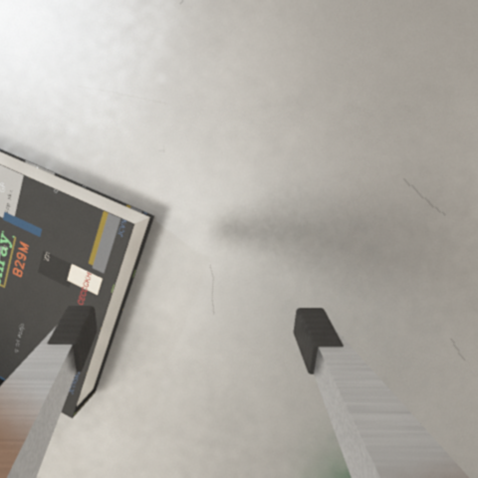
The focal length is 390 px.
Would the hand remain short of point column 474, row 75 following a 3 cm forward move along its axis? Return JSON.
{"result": true}
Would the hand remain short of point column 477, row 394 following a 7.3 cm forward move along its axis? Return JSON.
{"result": false}
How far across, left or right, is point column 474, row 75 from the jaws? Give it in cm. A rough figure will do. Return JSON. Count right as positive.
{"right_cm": 11}
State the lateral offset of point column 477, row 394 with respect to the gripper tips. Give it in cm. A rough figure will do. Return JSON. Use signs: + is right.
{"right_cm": 13}
